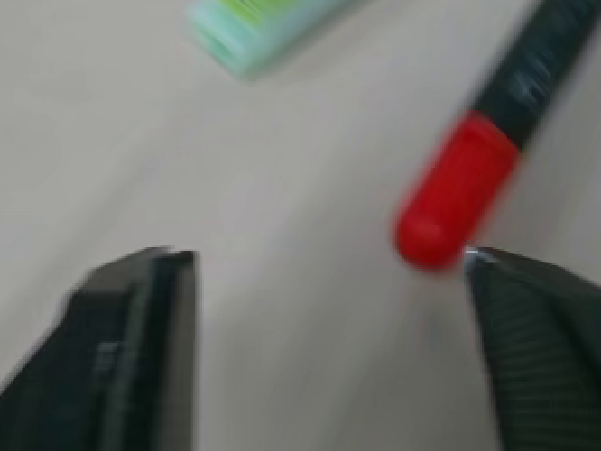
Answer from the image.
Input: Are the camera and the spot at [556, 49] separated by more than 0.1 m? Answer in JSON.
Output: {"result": true}
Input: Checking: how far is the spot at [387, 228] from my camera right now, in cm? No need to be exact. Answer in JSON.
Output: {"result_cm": 15}
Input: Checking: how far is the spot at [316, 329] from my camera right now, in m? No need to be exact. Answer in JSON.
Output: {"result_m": 0.14}
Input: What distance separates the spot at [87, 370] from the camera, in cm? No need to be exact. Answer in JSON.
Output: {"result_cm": 6}
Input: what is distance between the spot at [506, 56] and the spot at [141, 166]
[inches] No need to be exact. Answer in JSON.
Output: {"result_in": 3}
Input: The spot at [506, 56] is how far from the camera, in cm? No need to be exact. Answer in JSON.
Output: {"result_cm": 16}
